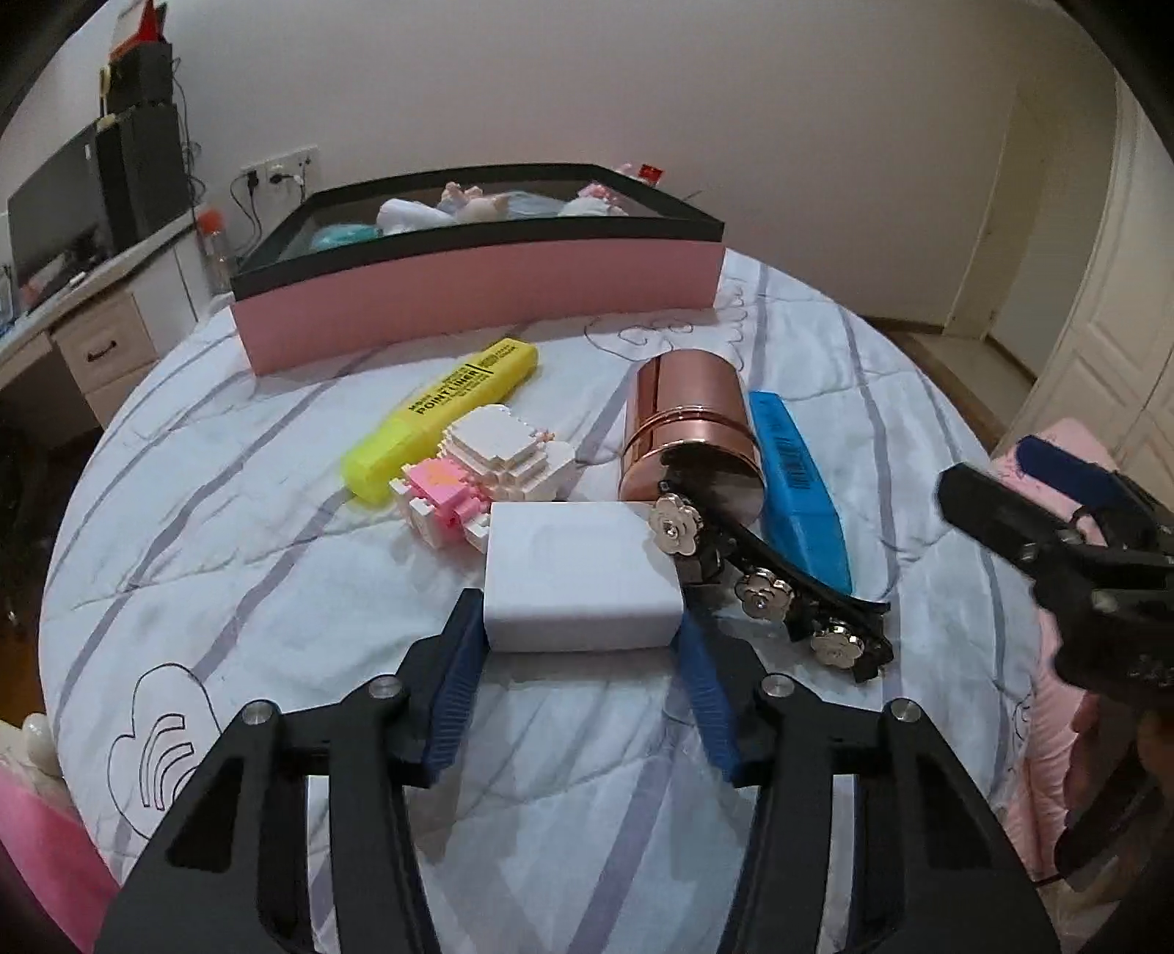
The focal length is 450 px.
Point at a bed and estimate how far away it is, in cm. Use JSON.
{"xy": [220, 528], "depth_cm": 12.8}
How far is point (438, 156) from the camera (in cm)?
100.7
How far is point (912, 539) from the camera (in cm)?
14.4
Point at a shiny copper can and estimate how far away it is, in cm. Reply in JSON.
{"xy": [690, 433], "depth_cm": 12.0}
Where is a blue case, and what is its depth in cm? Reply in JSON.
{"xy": [796, 484], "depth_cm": 14.4}
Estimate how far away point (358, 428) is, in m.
0.168
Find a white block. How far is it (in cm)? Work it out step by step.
Pixel: (580, 580)
Opposite edges: (484, 578), (677, 576)
Size in pixels = √((677 − 484)² + (578 − 576)²) = 193 px
Physical size ≈ 4.8 cm
Distance from the camera = focal length × physical size ÷ size in pixels = 450 × 4.8 ÷ 193 = 11.2 cm
